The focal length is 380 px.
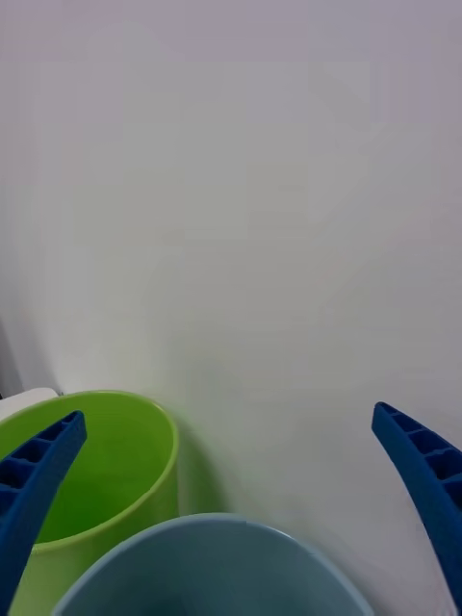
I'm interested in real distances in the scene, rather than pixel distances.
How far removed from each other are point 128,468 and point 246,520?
18.4 cm

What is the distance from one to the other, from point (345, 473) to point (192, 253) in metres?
0.17

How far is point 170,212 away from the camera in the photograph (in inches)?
10.90

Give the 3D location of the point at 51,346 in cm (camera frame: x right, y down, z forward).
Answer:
(-30.0, 6.2, 64.5)

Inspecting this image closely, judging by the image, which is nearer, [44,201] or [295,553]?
[295,553]

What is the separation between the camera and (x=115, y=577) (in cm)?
20.8

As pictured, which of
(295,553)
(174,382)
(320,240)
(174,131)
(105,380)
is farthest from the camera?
(105,380)

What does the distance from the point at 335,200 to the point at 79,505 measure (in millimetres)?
364

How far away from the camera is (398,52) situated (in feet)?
0.45

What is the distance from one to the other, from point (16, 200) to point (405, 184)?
2.076 feet

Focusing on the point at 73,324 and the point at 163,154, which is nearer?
the point at 163,154

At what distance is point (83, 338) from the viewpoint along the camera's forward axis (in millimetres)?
515

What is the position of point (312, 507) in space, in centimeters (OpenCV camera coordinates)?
(5.3, 12.2, 23.3)

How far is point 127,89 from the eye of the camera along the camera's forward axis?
28.4cm

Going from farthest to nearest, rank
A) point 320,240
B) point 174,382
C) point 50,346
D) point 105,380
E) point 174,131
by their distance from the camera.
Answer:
point 50,346
point 105,380
point 174,382
point 174,131
point 320,240

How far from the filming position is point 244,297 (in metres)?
0.23

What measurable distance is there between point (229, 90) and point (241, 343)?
0.486 feet

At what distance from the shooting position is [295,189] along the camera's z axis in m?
0.19

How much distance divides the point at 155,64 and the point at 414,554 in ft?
1.06

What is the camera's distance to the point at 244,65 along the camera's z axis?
19.3 centimetres

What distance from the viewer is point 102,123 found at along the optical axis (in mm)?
328

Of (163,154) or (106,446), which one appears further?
(106,446)

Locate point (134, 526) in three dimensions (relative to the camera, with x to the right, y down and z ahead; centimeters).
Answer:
(-5.9, 13.6, 23.7)
